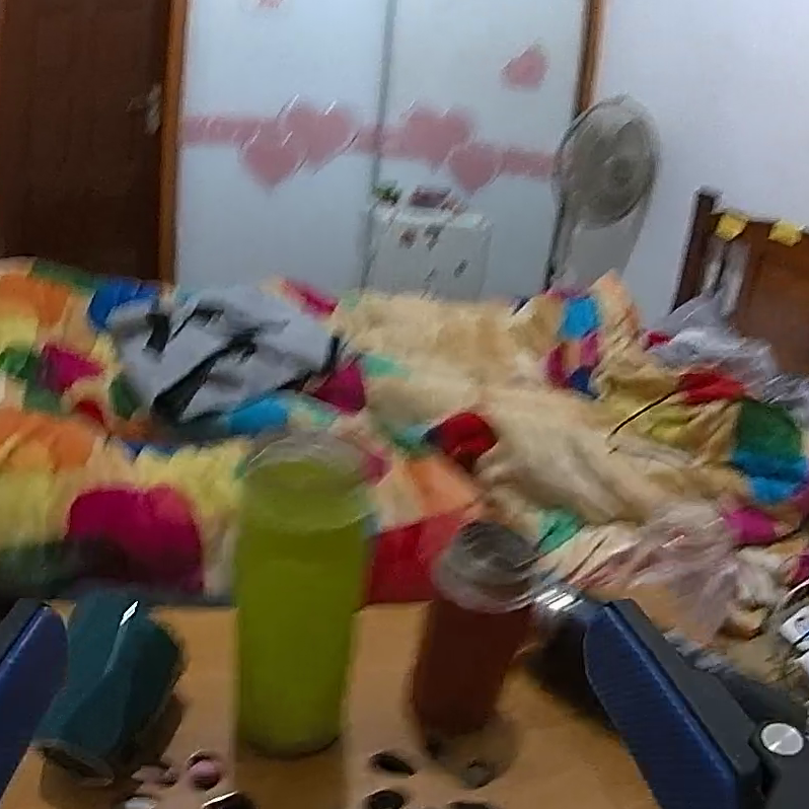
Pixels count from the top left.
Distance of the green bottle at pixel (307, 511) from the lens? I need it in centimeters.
The camera is 25.7 cm from the green bottle at pixel (307, 511).
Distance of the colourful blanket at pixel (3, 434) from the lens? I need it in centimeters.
The camera is 58.3 cm from the colourful blanket at pixel (3, 434).
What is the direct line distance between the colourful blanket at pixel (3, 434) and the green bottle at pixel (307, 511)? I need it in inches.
Straight line: 18.3 in.
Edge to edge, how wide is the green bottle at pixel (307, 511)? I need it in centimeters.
6.0 cm or so.
